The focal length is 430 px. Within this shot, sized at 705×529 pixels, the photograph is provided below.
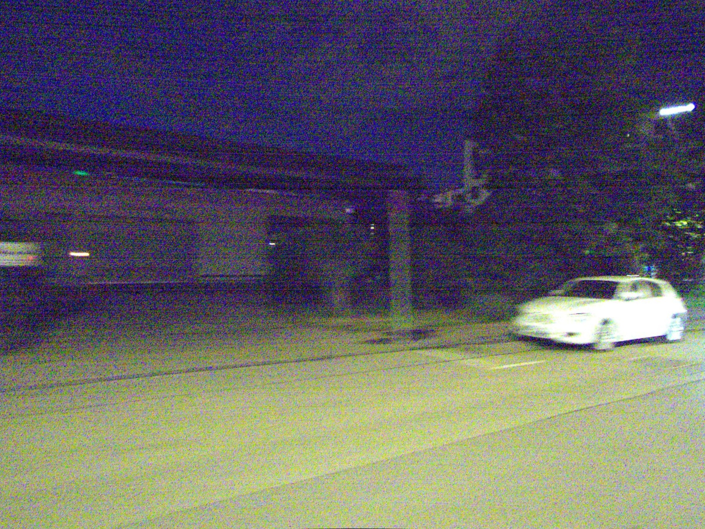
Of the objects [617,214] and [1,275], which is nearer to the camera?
[1,275]

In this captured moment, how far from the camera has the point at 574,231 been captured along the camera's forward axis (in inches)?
538

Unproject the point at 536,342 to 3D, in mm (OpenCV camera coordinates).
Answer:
(3598, 1469, 8420)

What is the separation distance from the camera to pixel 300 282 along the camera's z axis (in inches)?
524

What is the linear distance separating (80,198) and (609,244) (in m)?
18.8

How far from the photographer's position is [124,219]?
17.7m

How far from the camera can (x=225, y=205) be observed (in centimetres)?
1924

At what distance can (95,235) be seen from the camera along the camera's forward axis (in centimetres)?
1720

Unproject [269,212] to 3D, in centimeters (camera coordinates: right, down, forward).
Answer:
(-421, -253, 2206)

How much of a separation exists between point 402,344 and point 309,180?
44.0 feet

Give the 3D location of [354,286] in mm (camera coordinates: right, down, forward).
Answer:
(97, 858, 17632)

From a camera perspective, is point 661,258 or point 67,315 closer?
point 67,315

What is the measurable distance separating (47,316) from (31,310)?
1.26ft

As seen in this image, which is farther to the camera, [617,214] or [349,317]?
[617,214]

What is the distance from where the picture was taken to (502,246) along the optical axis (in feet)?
43.7

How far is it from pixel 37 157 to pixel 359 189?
14.8 metres

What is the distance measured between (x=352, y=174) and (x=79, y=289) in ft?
34.8

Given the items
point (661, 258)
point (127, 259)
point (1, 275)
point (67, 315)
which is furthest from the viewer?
point (661, 258)

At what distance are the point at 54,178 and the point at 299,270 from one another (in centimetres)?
1053

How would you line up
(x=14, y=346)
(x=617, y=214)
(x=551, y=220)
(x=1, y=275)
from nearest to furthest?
(x=14, y=346) → (x=1, y=275) → (x=551, y=220) → (x=617, y=214)

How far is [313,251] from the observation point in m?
11.2

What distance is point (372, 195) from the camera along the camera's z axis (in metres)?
25.3

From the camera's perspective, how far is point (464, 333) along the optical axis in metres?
9.07
